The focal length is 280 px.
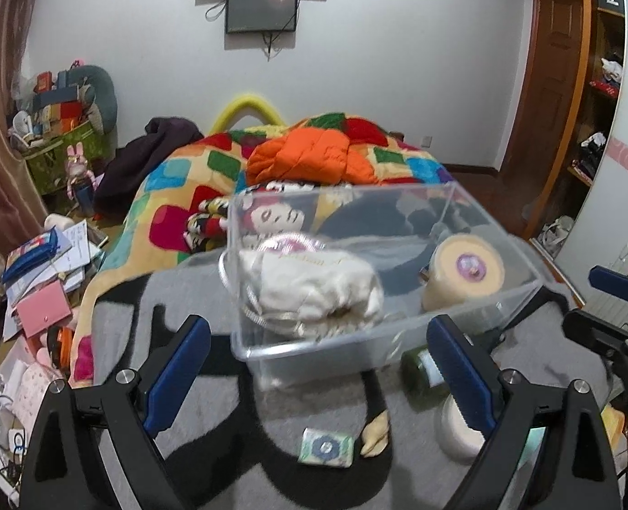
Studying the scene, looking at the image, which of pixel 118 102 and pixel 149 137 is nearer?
pixel 149 137

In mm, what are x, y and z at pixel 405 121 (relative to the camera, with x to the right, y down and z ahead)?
(663, -957, 1774)

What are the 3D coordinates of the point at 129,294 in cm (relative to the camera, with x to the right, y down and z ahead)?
(-18.6, 4.3, 23.6)

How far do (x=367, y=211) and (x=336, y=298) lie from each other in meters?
0.16

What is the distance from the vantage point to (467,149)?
2.02 metres

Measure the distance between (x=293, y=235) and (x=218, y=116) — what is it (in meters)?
1.59

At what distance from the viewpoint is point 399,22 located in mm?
1252

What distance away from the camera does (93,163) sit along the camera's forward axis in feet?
3.13

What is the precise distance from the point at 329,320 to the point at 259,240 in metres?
0.14

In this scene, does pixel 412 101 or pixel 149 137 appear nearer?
pixel 149 137

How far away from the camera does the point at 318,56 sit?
137.5 cm

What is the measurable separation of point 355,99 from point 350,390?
1816 millimetres

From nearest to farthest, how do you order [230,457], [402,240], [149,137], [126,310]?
[230,457] < [126,310] < [402,240] < [149,137]

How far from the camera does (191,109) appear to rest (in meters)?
1.43

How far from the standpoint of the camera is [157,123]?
0.72m

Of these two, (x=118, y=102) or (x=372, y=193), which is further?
(x=118, y=102)

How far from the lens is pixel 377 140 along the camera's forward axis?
863 millimetres

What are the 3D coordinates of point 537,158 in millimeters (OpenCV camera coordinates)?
(1771, -736, 1588)

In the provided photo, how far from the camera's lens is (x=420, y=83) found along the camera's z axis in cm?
157.4

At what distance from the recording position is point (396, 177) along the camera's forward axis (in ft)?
2.33

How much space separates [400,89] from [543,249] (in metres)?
1.38

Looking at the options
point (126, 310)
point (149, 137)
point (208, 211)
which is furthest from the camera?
point (149, 137)

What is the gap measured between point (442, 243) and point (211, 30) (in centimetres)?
170.9
